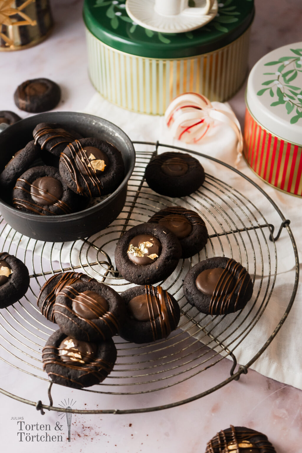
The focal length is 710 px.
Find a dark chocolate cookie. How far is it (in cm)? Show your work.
Position in the image: (77, 361)
Endpoints: (42, 357), (114, 363)
Apparent size = √((114 - 42)² + (363 - 357)²) = 72 px
True size ≈ 5.4 cm
Distance = focal length · true size / apparent size = 710 · 5.4 / 72 = 53.3 cm
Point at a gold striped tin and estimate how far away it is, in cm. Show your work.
Position in the image: (165, 75)
Endpoints: (90, 78), (246, 70)
Apparent size = √((246 - 90)² + (78 - 70)²) = 156 px
True size ≈ 16.7 cm
Distance = focal length · true size / apparent size = 710 · 16.7 / 156 = 76.0 cm
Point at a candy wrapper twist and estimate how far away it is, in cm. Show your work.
Position in the image: (198, 120)
Endpoints: (167, 108), (241, 135)
Apparent size = √((241 - 167)² + (135 - 108)²) = 79 px
True size ≈ 8.1 cm
Distance = focal length · true size / apparent size = 710 · 8.1 / 79 = 72.8 cm
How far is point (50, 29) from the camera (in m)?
0.90
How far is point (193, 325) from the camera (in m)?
0.58
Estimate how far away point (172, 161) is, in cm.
67.2
